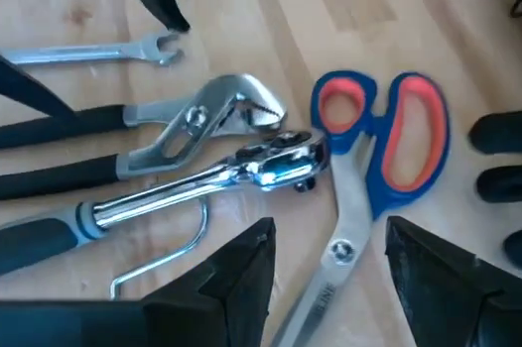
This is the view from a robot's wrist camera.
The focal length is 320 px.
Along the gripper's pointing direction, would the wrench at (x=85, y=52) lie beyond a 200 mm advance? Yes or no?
No
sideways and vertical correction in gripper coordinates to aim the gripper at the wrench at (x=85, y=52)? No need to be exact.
Move 15 cm left and 6 cm up.
